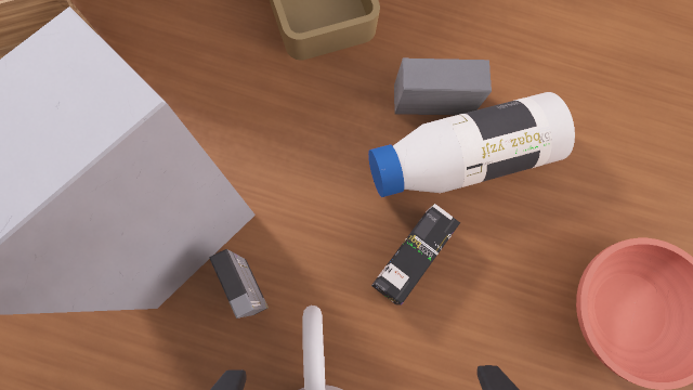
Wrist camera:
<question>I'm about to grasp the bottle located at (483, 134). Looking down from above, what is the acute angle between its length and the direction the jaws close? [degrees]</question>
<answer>15</answer>
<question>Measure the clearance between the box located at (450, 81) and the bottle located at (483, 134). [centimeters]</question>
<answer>0.5</answer>
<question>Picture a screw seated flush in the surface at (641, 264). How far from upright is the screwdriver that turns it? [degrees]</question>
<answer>36</answer>
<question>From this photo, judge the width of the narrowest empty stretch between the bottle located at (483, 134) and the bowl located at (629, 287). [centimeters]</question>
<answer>5.9</answer>
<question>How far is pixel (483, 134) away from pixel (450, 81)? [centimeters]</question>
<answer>3.9</answer>
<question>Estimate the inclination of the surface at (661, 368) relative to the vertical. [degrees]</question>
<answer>40</answer>
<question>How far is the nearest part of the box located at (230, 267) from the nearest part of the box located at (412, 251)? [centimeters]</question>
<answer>6.4</answer>
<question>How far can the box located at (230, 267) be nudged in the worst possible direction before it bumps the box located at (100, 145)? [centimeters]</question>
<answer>1.4</answer>
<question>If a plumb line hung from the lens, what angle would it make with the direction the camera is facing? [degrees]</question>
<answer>13</answer>
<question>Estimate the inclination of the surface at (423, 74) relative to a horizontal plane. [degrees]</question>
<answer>0</answer>
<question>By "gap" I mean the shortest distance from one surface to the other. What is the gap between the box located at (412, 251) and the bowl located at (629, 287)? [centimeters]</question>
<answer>7.9</answer>
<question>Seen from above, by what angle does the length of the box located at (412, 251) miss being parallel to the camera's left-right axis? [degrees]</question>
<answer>52</answer>
